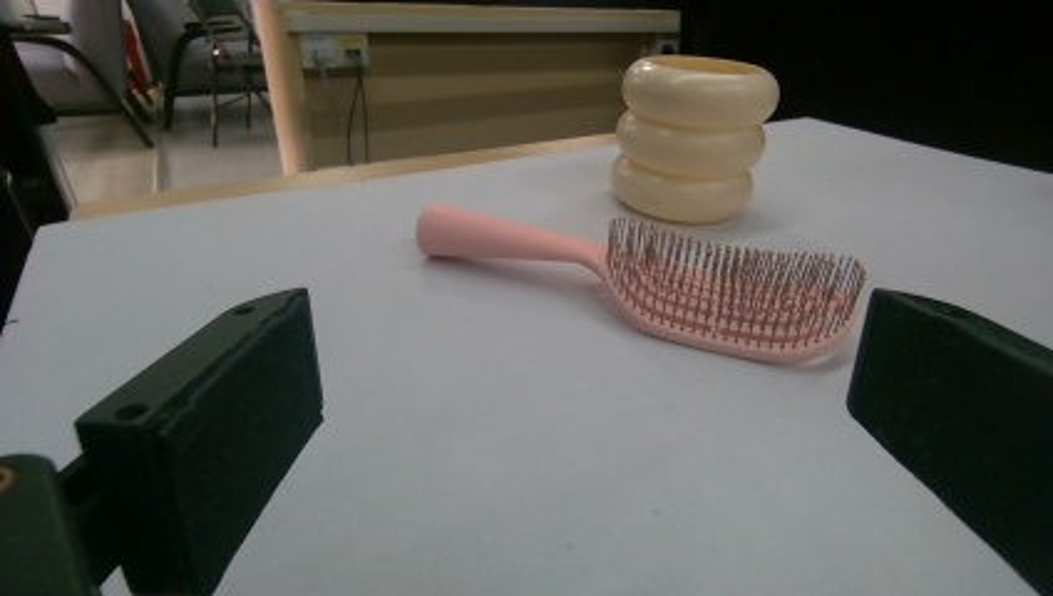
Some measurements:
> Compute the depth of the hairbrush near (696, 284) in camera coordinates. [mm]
Its depth is about 260 millimetres.
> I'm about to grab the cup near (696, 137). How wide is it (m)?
0.100 metres
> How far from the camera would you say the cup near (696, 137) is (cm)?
Depth: 34.6 centimetres.
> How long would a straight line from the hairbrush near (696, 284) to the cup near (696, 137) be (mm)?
My estimate is 132 millimetres.
